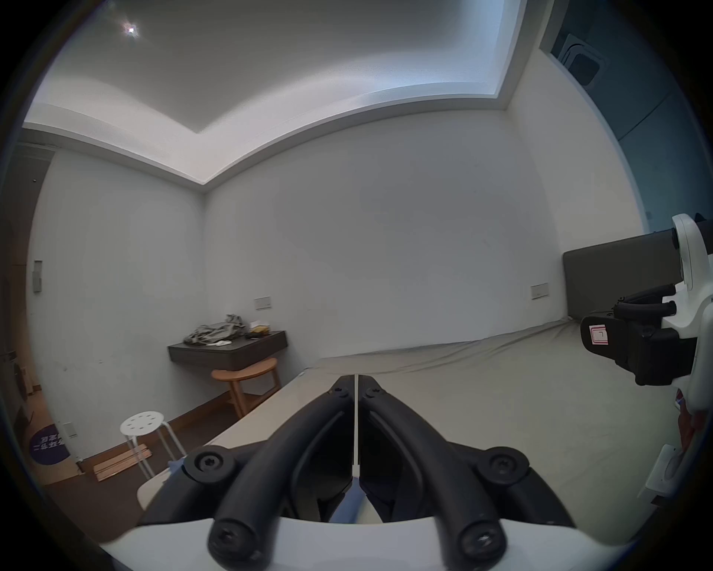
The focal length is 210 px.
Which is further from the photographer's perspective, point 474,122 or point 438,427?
point 474,122

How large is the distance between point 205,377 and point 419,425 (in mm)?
2323

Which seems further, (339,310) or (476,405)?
(339,310)

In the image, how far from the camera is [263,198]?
5.503ft

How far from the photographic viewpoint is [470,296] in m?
1.304

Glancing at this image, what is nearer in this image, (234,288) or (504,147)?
(504,147)

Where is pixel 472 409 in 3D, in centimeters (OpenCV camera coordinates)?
(40.5, 43.1, 58.4)

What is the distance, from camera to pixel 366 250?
1469mm

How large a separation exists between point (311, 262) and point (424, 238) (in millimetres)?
839

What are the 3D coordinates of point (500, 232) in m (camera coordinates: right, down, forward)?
(1.008, -0.381, 1.239)

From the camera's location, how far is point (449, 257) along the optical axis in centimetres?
133.5

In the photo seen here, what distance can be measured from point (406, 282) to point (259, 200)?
146.2 centimetres

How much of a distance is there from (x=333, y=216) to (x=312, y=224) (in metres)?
0.178

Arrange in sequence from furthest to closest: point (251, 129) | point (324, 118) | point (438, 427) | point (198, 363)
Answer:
1. point (251, 129)
2. point (324, 118)
3. point (198, 363)
4. point (438, 427)

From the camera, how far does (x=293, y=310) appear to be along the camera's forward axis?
1619 millimetres

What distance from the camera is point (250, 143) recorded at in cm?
162.3

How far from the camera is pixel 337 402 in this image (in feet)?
0.270

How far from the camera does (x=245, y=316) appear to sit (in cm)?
175.3

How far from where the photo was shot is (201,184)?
5.571ft

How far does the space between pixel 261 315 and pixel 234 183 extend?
1378 millimetres

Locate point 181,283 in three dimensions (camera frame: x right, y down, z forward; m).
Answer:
(-1.668, -0.026, 1.559)

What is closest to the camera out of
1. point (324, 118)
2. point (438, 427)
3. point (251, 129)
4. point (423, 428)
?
point (423, 428)

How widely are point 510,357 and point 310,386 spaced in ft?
3.538
